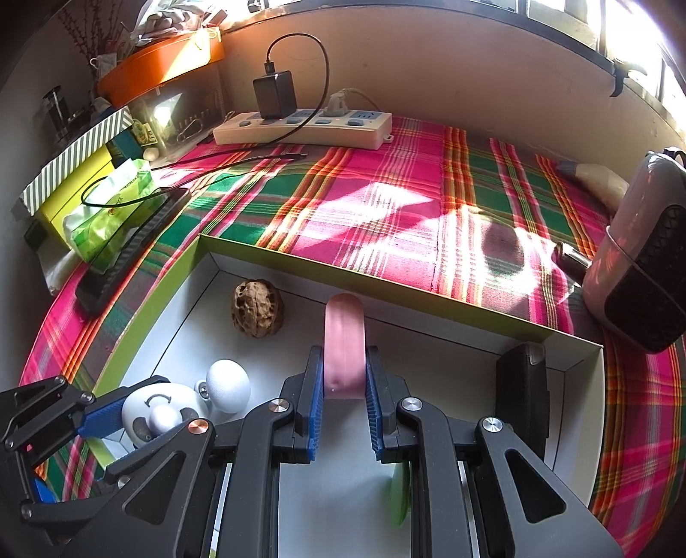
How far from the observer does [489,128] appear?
0.973 feet

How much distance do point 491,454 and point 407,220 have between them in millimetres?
166

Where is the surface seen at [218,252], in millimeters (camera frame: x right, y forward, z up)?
(-76, 150, 22)

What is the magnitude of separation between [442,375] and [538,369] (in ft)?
0.161

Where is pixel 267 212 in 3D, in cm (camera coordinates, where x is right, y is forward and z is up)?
(-6.0, 20.5, 6.2)

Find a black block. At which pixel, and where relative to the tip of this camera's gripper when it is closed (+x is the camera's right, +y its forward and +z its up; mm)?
(521, 386), offset (77, -40, -6)

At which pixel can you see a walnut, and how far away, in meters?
[257, 308], 0.121 meters

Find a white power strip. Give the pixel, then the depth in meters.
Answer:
(304, 132), 0.272 meters

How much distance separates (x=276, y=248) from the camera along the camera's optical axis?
0.587 ft

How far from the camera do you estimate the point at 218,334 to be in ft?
0.467

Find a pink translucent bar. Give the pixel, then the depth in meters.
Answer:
[344, 344], 0.112 meters

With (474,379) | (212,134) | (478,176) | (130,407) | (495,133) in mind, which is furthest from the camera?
(212,134)

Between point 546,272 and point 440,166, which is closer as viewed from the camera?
point 546,272

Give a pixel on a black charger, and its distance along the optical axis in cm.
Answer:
(275, 95), 26.1 cm

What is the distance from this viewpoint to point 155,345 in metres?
0.127

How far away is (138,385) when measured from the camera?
9.1cm

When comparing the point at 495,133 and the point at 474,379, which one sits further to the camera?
the point at 495,133

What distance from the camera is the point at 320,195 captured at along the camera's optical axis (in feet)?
0.700

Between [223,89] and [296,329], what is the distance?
1.716ft

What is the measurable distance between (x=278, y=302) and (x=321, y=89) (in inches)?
16.07

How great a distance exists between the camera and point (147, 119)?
0.291 meters

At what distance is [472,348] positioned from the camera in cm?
12.6

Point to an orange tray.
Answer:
(163,65)
